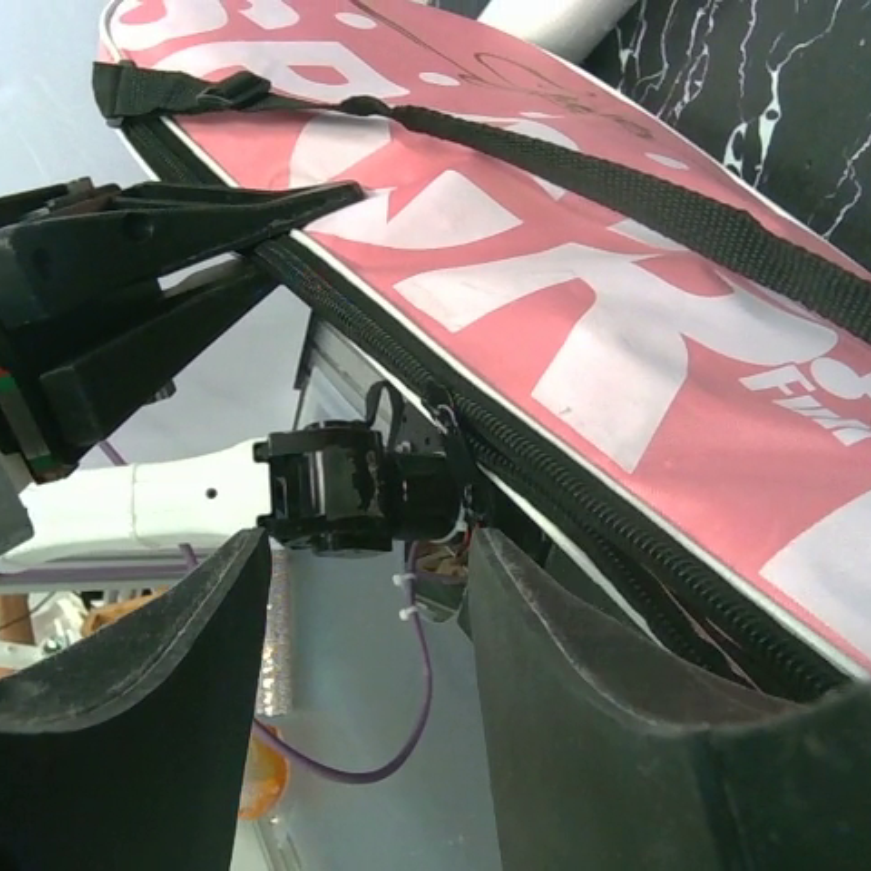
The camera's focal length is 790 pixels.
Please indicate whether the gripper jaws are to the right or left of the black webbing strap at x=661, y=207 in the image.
left
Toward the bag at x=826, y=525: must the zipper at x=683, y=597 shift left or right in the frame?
right
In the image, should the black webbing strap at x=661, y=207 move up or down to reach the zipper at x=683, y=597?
down
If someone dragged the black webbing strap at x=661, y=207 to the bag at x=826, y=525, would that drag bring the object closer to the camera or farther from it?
closer
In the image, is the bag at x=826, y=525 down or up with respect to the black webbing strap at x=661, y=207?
down
